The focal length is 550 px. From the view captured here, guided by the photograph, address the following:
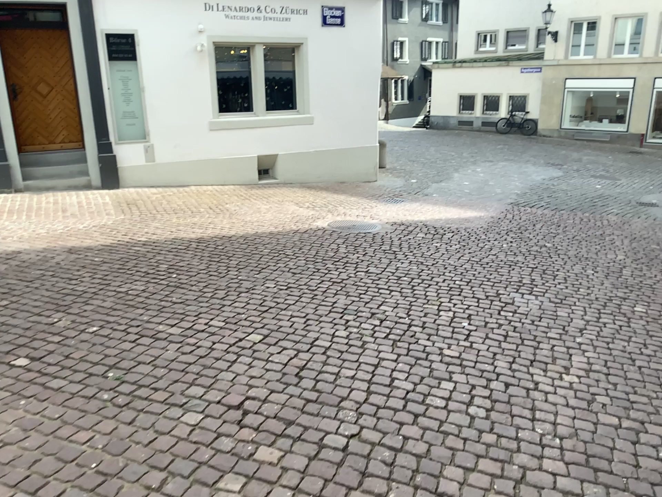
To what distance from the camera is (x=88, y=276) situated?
4746 mm

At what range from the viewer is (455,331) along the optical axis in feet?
12.7

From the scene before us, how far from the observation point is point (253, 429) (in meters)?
2.57

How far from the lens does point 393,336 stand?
373 centimetres

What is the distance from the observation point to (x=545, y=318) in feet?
13.9

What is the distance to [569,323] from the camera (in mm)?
4148

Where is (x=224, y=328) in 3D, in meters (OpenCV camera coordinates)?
(-0.68, 0.54, 3.74)

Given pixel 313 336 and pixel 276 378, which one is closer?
pixel 276 378

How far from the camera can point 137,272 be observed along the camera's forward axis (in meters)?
4.95

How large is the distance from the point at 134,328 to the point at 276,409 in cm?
139

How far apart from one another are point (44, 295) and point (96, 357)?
1368 mm

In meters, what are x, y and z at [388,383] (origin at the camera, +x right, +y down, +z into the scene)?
(0.35, 0.75, 3.08)

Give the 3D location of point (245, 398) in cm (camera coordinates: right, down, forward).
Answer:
(-41, 77, 284)

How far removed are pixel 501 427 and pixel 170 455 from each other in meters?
1.57

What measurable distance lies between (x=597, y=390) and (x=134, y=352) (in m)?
2.71

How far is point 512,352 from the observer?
358cm

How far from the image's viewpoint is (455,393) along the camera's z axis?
299cm

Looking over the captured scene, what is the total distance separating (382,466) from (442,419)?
51 cm

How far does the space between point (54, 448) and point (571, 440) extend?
2358mm
